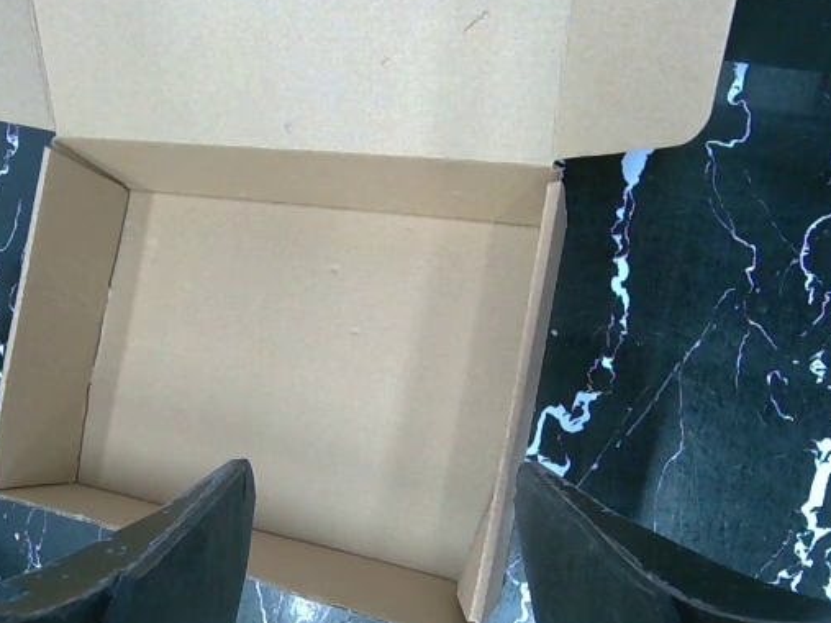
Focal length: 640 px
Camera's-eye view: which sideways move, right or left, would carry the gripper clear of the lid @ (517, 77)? left
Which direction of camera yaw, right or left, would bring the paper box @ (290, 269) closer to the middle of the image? left
